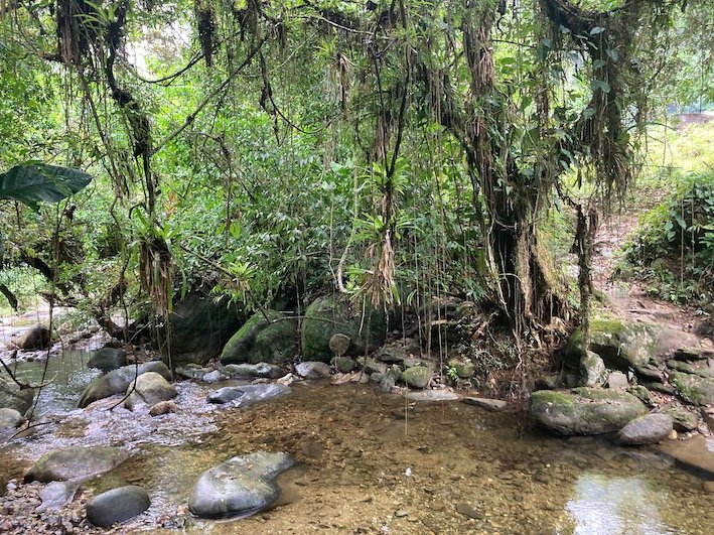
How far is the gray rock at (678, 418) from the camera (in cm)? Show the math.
Edges: (661, 407), (697, 428)
Physical size ≈ 36.4 cm
Size in the image = √((697 - 661)² + (428 - 407)²) = 42 px
Focal length ≈ 480 px
Depth = focal length × physical size / size in the image = 480 × 36.4 / 42 = 416.0 cm
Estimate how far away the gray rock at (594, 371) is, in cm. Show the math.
Edges: (592, 351), (592, 387)
Physical size ≈ 35.6 cm
Size in the image = 387 - 351 = 36 px
Depth = focal length × physical size / size in the image = 480 × 35.6 / 36 = 474.7 cm
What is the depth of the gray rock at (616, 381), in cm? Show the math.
Edges: (606, 381), (628, 381)
Physical size ≈ 21.2 cm
Size in the image = 628 - 606 = 22 px
Depth = focal length × physical size / size in the image = 480 × 21.2 / 22 = 462.5 cm
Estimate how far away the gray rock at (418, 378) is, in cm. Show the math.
Edges: (401, 377), (432, 377)
Physical size ≈ 34.8 cm
Size in the image = 432 - 401 = 31 px
Depth = focal length × physical size / size in the image = 480 × 34.8 / 31 = 538.8 cm
